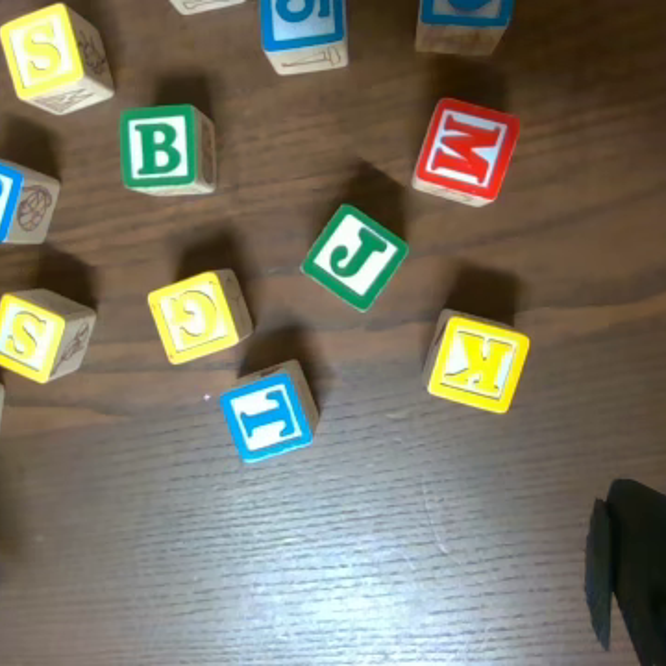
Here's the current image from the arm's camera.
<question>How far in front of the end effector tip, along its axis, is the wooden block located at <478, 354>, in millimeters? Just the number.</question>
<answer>125</answer>
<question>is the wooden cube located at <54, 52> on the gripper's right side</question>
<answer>no</answer>
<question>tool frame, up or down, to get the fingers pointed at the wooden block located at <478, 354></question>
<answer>down</answer>
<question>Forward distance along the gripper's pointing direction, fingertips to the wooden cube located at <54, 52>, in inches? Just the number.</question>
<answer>7.2</answer>
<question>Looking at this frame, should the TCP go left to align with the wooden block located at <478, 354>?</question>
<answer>no</answer>
